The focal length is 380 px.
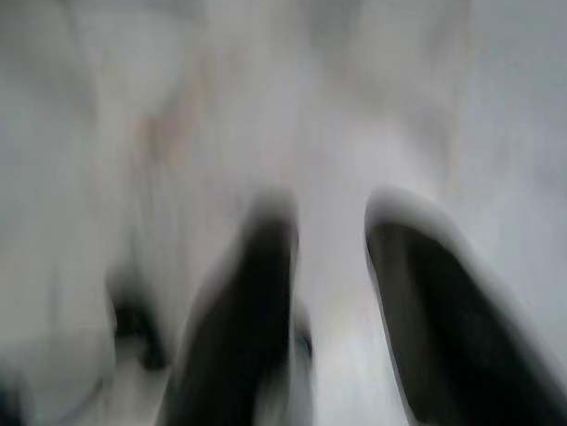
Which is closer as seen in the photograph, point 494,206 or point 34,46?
point 494,206

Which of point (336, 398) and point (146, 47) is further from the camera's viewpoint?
point (146, 47)

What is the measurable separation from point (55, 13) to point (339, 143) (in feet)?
2.530

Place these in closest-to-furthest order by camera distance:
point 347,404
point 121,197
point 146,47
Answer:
point 347,404 < point 121,197 < point 146,47

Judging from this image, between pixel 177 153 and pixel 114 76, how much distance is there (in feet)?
0.954

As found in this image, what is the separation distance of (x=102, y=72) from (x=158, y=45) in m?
0.148

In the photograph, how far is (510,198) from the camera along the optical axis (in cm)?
62.5

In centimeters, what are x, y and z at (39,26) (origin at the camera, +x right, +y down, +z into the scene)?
(-58.5, -44.7, 88.6)

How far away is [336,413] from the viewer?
0.618 m

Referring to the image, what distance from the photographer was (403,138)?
0.651 m

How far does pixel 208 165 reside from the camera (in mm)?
678

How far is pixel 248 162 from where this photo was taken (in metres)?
0.670

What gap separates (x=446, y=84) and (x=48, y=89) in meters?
0.865

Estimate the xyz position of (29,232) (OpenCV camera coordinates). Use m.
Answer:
(-0.539, 0.042, 0.791)

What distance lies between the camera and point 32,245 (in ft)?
2.552

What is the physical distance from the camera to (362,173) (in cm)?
65.0

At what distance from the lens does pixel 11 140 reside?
864 mm

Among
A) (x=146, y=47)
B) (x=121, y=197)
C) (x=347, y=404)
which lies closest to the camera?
(x=347, y=404)

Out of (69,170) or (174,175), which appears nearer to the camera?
(174,175)

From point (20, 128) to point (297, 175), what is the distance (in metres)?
0.683

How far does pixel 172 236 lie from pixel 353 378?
0.392 metres

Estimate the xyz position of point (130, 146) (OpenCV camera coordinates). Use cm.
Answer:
(-30.1, -13.1, 73.4)

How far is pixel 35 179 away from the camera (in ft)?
2.707
